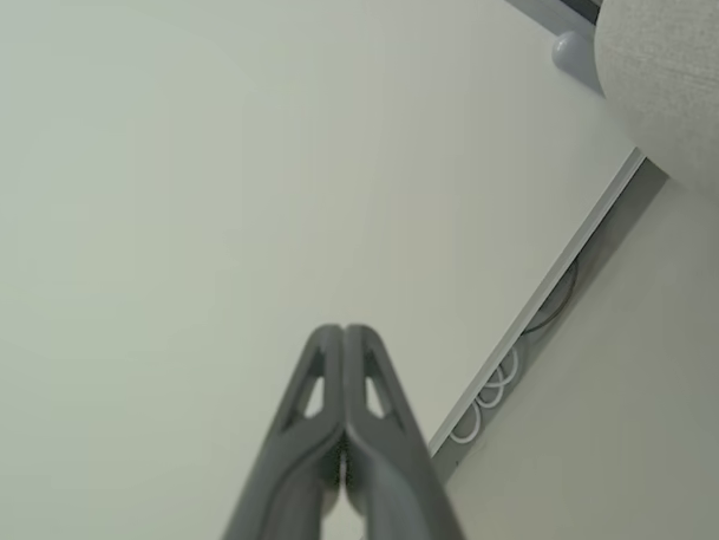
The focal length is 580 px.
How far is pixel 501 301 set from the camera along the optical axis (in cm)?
78.0

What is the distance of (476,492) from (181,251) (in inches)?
21.36

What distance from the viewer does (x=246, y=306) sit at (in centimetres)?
72.4

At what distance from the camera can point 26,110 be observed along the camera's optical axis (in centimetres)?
60.3

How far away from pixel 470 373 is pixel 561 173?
0.296m

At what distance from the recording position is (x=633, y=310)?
2.377 feet

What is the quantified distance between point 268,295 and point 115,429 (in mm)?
286

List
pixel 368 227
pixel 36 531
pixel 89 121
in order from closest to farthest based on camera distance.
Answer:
pixel 89 121 → pixel 368 227 → pixel 36 531

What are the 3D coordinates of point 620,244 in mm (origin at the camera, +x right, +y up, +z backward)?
(360, 35, -806)

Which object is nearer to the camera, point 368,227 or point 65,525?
point 368,227

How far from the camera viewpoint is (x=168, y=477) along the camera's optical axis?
803mm

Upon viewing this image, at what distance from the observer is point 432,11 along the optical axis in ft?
2.079

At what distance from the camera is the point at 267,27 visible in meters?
0.613

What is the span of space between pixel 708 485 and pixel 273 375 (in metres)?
0.509

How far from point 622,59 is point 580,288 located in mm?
515

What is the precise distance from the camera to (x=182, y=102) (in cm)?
62.5

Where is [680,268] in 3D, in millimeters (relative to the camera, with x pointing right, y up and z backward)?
(381, 1, -689)

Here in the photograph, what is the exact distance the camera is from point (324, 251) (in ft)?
2.337

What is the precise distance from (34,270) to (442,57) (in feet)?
1.721

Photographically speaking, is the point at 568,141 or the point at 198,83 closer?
the point at 198,83

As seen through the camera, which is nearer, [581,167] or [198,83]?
[198,83]

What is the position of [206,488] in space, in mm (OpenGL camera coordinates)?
(-225, -320, -820)

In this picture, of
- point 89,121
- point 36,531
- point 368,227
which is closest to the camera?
point 89,121
